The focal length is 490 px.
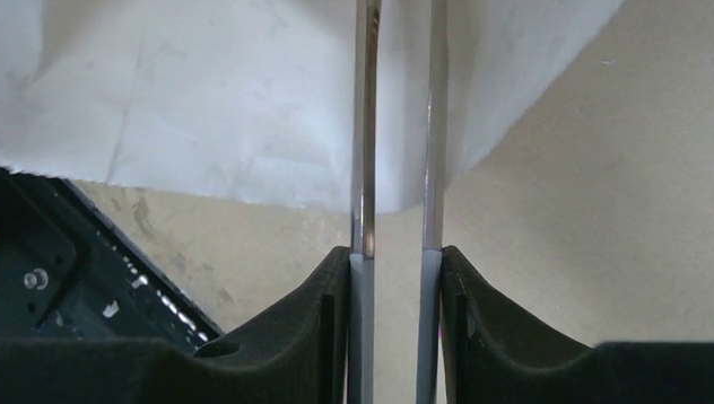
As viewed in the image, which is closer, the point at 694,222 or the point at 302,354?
the point at 302,354

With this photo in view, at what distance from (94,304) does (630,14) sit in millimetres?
337

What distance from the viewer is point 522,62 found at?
0.214m

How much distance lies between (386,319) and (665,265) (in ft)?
0.442

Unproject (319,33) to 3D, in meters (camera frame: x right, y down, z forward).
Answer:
(-0.018, -0.081, 0.238)

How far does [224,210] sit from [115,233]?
7.9 centimetres

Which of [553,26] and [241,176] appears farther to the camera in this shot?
[241,176]

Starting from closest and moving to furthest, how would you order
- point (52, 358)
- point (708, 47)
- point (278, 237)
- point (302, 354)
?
1. point (52, 358)
2. point (302, 354)
3. point (708, 47)
4. point (278, 237)

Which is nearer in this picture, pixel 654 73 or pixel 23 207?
pixel 654 73

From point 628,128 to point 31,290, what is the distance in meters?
0.356

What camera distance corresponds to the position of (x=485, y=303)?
0.096 meters

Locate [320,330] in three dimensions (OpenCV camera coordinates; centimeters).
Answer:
(-0.6, 2.3, 8.9)

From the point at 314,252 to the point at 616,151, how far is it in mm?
157

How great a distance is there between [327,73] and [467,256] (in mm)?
112

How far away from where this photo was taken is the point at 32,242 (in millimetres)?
319

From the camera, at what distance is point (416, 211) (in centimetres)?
24.1

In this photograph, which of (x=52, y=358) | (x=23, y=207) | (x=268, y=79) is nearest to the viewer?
(x=52, y=358)

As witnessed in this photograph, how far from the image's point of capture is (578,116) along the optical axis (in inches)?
8.36

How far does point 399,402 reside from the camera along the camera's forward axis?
25.4cm

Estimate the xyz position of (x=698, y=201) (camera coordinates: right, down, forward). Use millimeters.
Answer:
(148, 0, 197)

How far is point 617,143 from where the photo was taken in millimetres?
207

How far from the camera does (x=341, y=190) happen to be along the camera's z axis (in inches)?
9.69

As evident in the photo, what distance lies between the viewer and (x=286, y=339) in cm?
8.0
